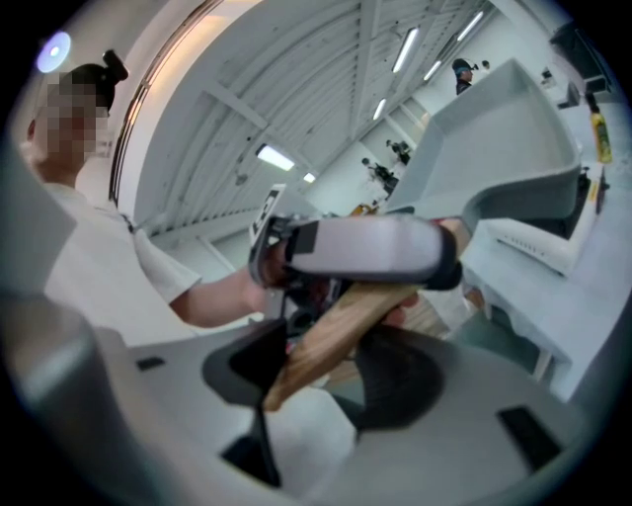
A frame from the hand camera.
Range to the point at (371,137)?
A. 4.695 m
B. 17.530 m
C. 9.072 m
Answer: A
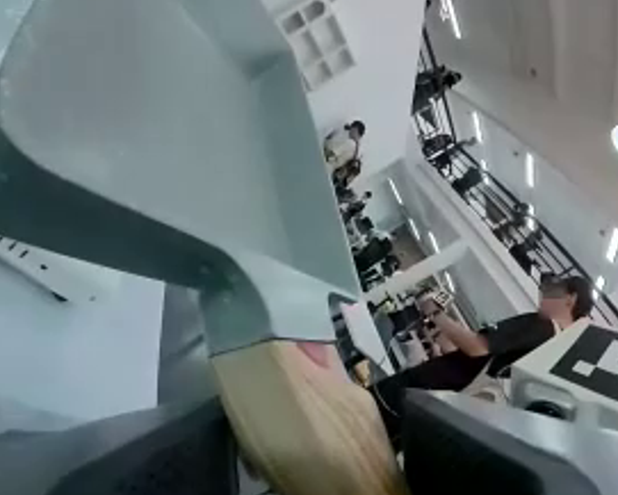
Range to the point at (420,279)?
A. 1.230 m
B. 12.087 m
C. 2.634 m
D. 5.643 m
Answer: D
